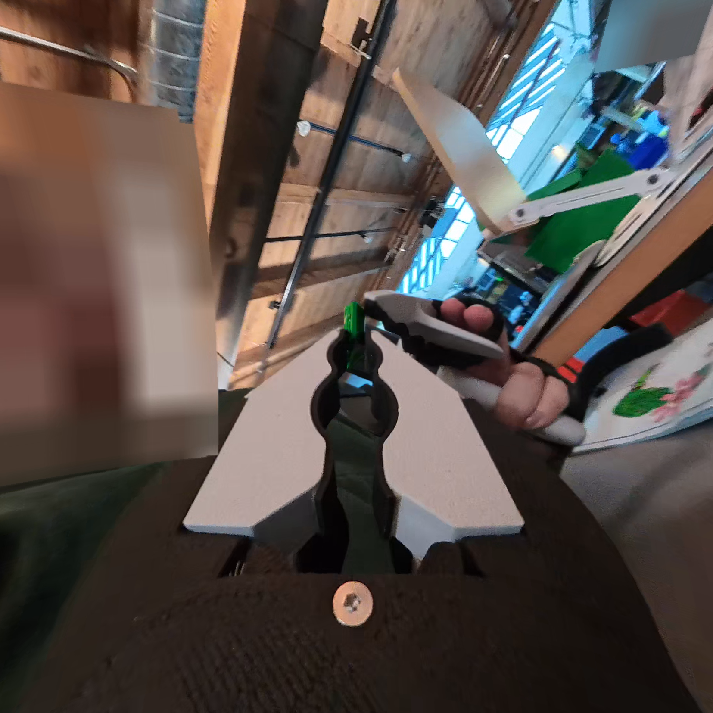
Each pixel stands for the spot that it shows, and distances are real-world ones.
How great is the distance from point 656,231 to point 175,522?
402 millimetres

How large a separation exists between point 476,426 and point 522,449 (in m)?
0.011

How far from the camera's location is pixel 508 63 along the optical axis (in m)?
4.948

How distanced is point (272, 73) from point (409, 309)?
94.29 inches

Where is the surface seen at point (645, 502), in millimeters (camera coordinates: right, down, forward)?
(165, 84, 197)

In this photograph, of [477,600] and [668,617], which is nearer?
[477,600]

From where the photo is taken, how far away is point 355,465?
0.287 m

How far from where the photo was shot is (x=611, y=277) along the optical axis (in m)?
0.330

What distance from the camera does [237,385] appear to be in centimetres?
447.9

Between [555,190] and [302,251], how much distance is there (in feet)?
12.411

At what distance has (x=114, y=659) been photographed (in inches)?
1.73

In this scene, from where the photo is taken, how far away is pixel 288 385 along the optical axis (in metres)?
0.100

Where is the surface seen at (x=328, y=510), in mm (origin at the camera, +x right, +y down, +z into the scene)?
(-18, 94, 209)

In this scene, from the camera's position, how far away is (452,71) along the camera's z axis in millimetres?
4661

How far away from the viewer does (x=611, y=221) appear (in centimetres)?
62.1

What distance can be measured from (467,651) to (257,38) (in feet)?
8.569

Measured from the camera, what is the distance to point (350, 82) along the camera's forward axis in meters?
3.454

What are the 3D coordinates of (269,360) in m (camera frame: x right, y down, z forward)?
(-1.240, 0.077, 4.875)

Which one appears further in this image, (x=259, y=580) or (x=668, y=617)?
(x=668, y=617)

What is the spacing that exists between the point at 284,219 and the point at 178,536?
4.223m
